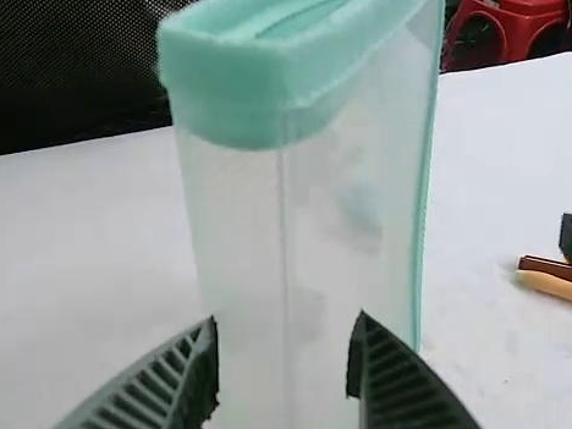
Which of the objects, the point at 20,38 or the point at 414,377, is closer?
the point at 414,377

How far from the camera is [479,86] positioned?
0.481 m

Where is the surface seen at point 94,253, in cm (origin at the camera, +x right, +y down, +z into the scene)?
(-12.4, 2.5, 35.2)

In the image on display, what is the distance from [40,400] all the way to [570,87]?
0.454 m

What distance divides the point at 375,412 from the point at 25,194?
14.61 inches

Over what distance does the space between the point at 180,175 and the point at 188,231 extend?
64 mm

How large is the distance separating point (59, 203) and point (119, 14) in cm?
26.4

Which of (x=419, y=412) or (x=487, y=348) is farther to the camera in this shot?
(x=487, y=348)

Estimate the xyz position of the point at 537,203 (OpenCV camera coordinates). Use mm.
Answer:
(162, -7, 369)

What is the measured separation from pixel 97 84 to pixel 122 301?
1.193ft

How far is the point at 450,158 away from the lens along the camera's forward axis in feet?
1.344

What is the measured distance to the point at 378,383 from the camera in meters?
0.106

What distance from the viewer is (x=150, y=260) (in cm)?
34.5

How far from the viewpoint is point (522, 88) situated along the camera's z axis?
474 millimetres

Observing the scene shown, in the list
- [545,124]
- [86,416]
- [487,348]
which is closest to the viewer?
[86,416]

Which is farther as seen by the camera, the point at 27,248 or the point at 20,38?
the point at 20,38

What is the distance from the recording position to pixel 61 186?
0.406m

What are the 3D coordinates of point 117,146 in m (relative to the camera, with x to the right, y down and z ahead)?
(-0.136, -0.056, 0.442)

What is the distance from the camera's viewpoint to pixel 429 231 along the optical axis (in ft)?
1.161

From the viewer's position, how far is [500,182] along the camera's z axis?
1.267 feet

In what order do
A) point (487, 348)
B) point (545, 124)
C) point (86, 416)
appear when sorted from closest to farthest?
point (86, 416), point (487, 348), point (545, 124)

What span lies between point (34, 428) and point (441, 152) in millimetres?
320

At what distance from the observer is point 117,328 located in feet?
1.004
